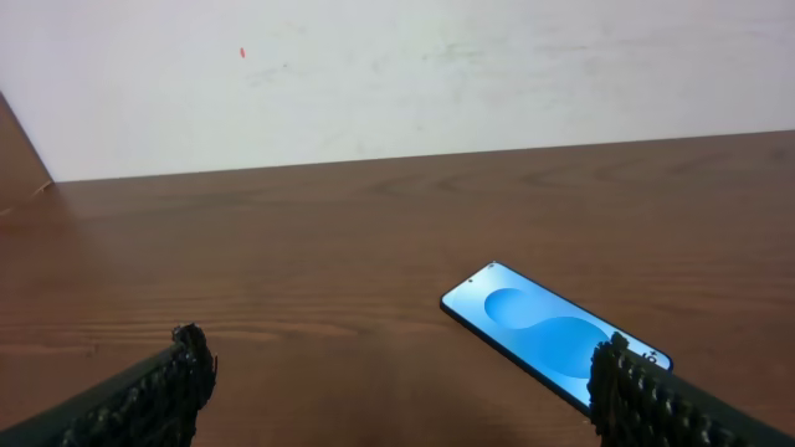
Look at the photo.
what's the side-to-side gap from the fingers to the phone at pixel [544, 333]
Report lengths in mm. Right 108 mm
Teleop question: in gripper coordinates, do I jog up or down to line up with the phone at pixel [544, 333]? Down
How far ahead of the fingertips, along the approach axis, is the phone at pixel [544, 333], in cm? 16.2 cm
